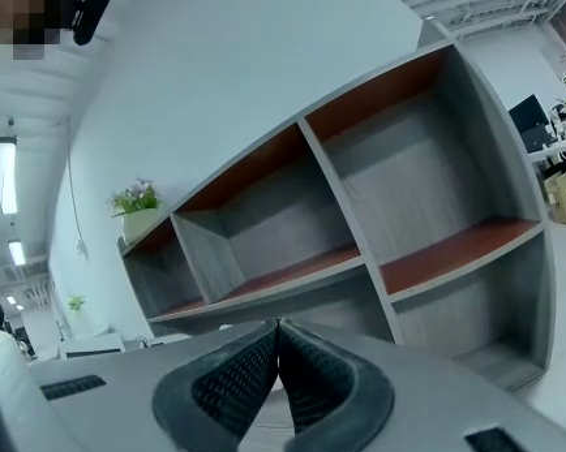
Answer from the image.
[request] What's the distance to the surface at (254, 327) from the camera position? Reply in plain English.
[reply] Approximately 9.4 centimeters.
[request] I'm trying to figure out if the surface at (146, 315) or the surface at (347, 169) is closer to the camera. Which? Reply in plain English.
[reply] Should be the surface at (347, 169).
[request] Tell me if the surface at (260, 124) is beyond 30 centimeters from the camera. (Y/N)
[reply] Y
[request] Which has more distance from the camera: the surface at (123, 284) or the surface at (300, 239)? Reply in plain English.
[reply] The surface at (123, 284) sits farther back.
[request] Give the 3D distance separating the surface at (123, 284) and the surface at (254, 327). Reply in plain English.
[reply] ~105.6 centimeters
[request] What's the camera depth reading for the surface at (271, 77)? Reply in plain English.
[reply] Around 39.0 centimeters.
